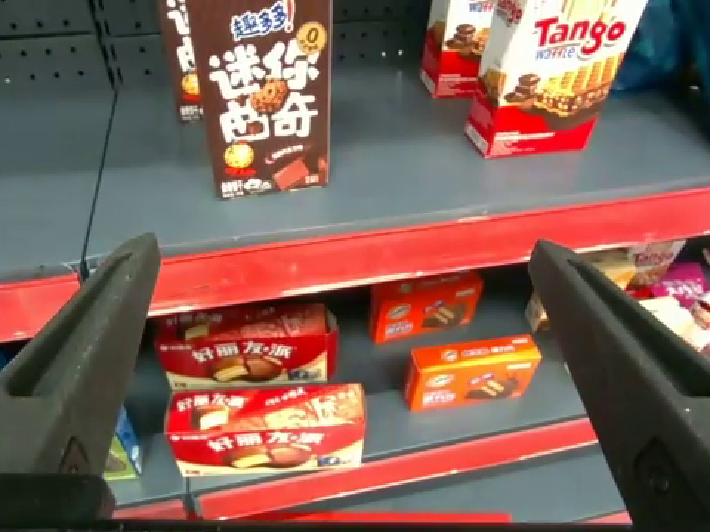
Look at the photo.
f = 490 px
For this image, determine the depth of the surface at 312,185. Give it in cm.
It's roughly 38.9 centimeters from the lens.
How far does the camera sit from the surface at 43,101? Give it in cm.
Estimated at 47.5 centimeters.
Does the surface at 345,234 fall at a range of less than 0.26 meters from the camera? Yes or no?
no
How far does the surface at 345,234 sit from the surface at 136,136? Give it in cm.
About 23.4 centimeters.
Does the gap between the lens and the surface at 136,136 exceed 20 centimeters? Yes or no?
yes
